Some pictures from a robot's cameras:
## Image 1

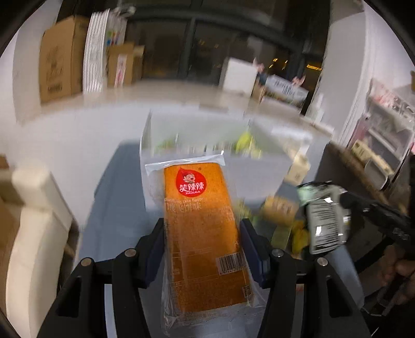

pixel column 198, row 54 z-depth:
72.7 cm.
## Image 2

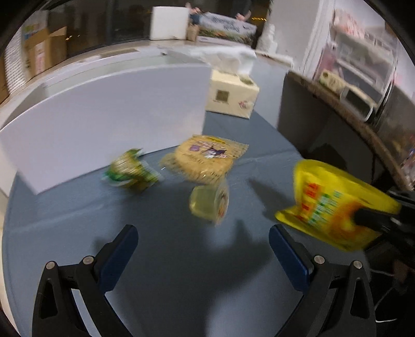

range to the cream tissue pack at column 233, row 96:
27.7 cm.
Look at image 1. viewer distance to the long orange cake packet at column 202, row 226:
11.3 cm.
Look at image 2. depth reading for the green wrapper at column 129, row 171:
15.0 cm.
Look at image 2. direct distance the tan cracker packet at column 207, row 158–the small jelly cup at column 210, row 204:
6.3 cm.
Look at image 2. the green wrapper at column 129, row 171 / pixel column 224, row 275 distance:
13.9 cm.
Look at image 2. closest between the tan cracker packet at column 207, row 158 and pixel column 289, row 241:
Pixel column 289, row 241.
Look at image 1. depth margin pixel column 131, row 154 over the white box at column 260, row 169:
12.5 cm.
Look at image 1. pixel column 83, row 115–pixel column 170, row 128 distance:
29.2 cm.
